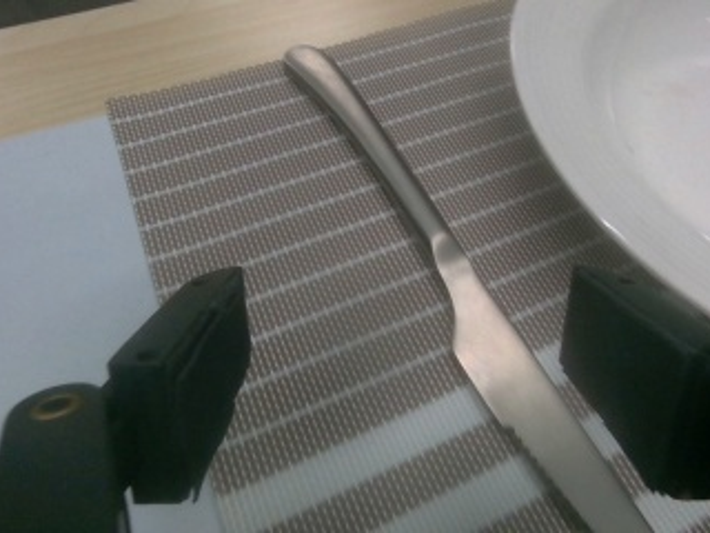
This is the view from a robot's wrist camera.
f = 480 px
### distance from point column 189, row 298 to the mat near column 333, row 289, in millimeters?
Approximately 72 millimeters

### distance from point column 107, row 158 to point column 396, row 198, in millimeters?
Approximately 105 millimeters

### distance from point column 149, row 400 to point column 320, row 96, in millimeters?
Approximately 151 millimeters

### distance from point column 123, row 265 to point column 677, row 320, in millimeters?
Approximately 148 millimeters

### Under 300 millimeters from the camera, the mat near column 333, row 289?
Yes

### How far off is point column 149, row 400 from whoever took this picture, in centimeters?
Approximately 6.6 centimeters

